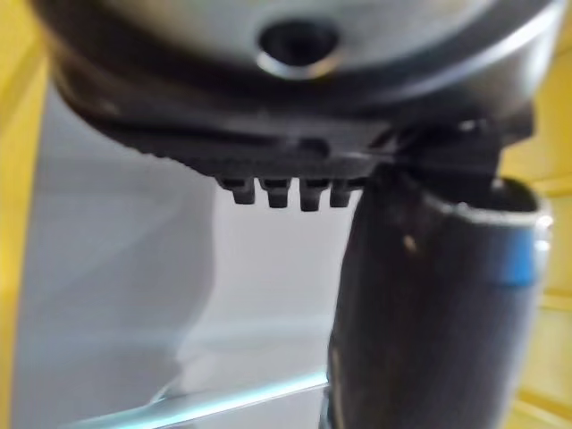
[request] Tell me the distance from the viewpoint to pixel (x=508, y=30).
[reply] 4.0 cm
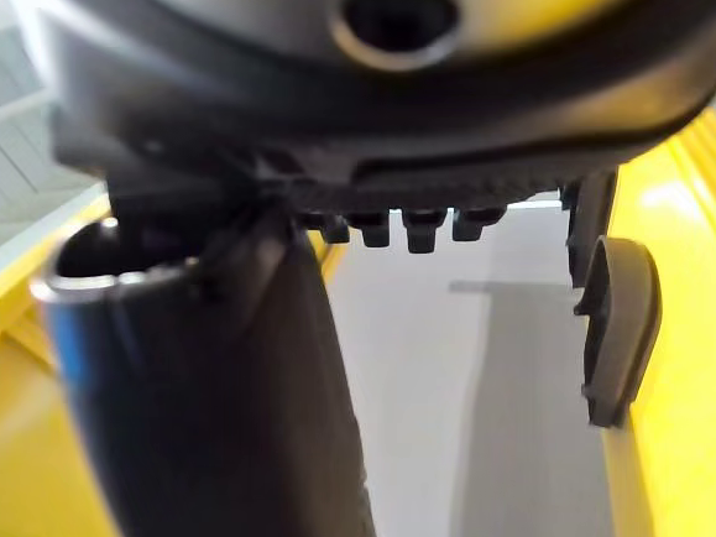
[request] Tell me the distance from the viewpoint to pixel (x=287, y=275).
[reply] 6.3 cm
